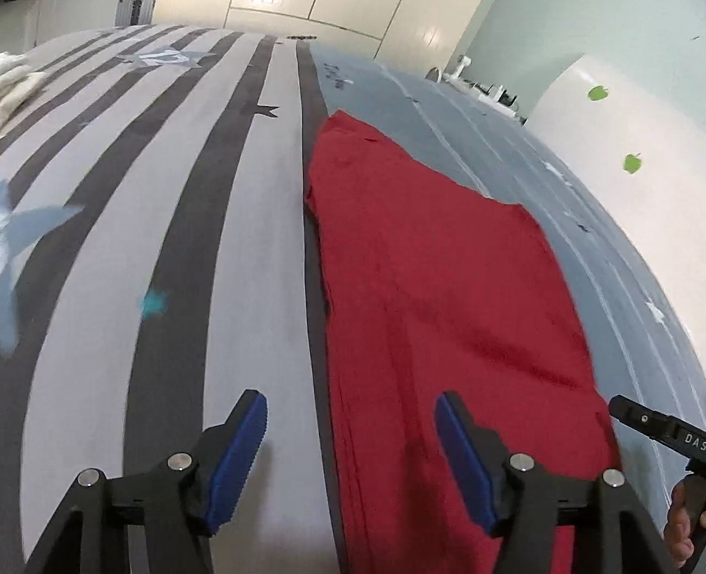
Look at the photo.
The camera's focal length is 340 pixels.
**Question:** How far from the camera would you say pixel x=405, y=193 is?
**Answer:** 32.6 centimetres

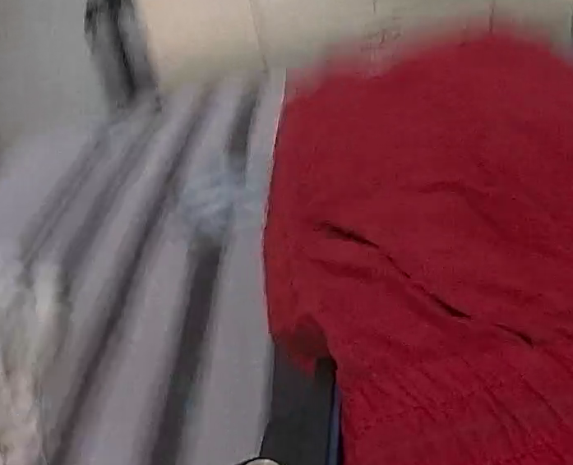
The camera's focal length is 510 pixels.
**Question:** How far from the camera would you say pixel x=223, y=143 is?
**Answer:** 80.4 centimetres

